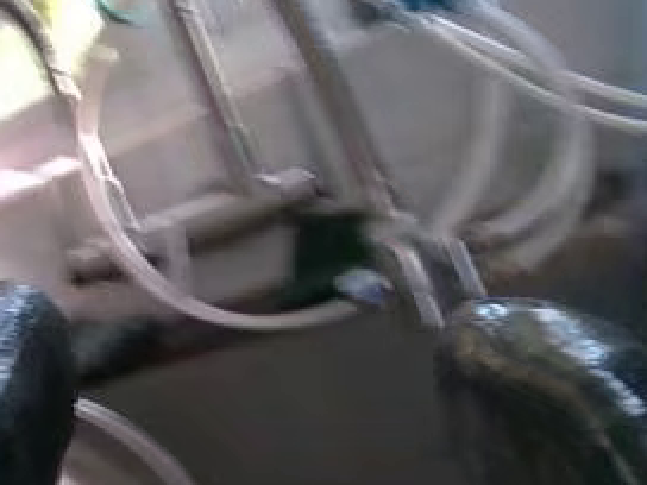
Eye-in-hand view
1. What's the depth to point (272, 284)? (in centimeters)
59.4 centimeters.
2. From where this photo was taken, how far away is point (622, 438)? (in centimeters)
7.0 centimeters.
3. What depth would a depth sensor at the camera report for point (607, 443)? (in centimeters)
7.0 centimeters.
4. am i right that point (379, 260) is further from camera than point (27, 353)
Yep.
5. How much further from the lens than point (583, 450) is point (469, 243)? (in centimeters)
34.4 centimeters.
